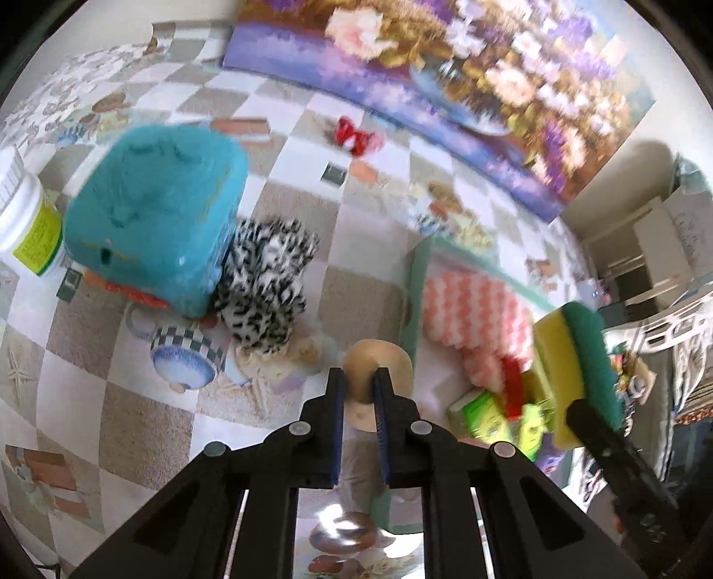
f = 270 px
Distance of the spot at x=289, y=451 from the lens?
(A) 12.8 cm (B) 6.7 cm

B

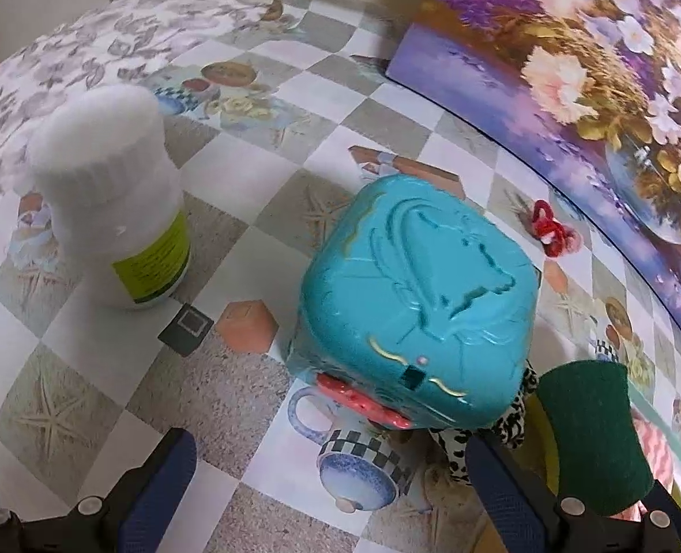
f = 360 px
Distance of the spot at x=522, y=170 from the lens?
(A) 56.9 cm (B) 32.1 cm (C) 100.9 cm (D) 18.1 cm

B

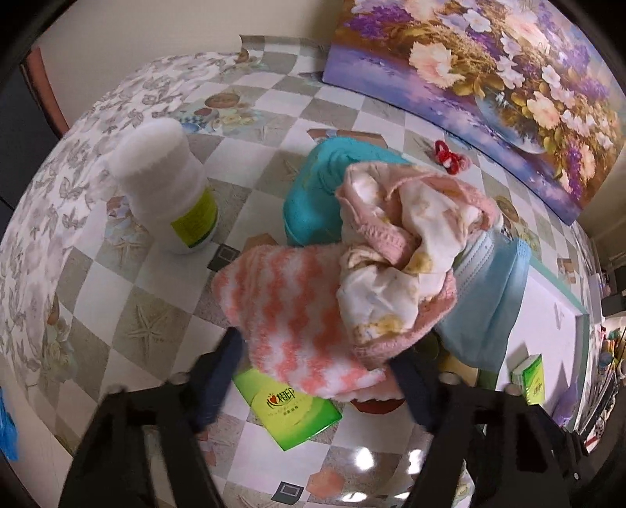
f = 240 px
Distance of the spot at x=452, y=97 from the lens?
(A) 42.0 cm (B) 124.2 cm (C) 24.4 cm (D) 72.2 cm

C

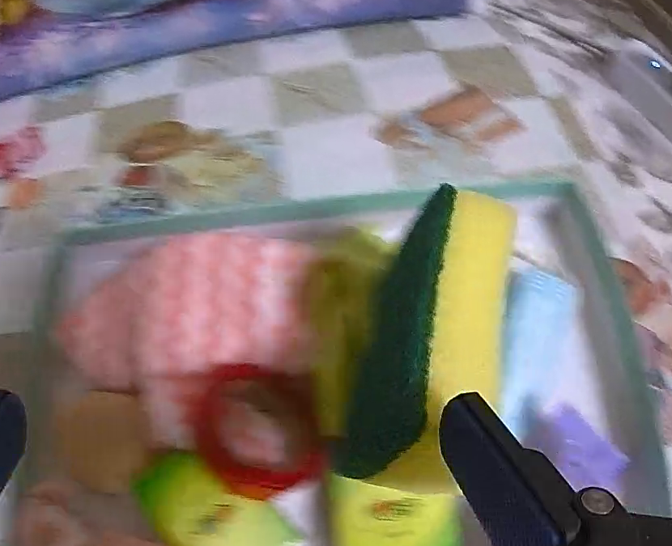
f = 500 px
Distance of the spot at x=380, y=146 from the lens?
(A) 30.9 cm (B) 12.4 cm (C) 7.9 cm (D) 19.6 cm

A

